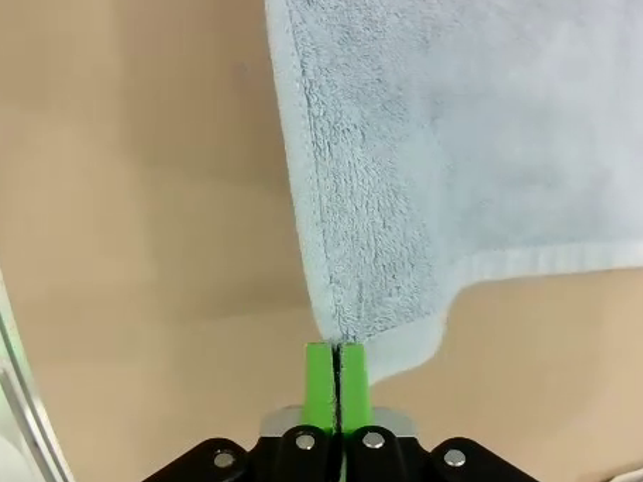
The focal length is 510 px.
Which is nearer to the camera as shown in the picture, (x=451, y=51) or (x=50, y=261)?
(x=451, y=51)

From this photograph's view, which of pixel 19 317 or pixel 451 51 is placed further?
pixel 19 317

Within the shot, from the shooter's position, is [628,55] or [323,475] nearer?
[323,475]

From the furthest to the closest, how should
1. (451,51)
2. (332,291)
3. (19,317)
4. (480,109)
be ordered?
(19,317), (480,109), (451,51), (332,291)

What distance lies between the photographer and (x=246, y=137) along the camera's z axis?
0.204 meters

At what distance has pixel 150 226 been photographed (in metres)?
0.215

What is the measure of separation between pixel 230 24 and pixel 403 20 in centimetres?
6.6

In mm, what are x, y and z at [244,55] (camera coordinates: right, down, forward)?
(-30, -73, 191)

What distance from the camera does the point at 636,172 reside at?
228 millimetres

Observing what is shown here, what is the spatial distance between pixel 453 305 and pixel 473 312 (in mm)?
13

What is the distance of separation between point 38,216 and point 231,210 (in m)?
0.090

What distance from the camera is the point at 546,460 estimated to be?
0.314 meters

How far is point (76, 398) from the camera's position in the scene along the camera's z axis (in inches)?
9.77

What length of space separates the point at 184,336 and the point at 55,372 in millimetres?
79

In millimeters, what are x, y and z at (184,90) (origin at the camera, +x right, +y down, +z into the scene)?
(-55, -60, 193)

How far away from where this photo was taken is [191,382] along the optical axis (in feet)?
0.821

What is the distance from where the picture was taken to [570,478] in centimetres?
33.0

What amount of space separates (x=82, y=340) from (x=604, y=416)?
1.094ft

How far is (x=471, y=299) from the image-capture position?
24.9 cm

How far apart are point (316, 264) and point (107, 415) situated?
0.610 ft

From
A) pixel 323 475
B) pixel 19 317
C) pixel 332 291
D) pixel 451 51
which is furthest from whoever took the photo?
pixel 19 317

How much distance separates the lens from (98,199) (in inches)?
8.14

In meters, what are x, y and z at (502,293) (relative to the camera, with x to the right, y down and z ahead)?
(0.093, 0.027, 0.250)
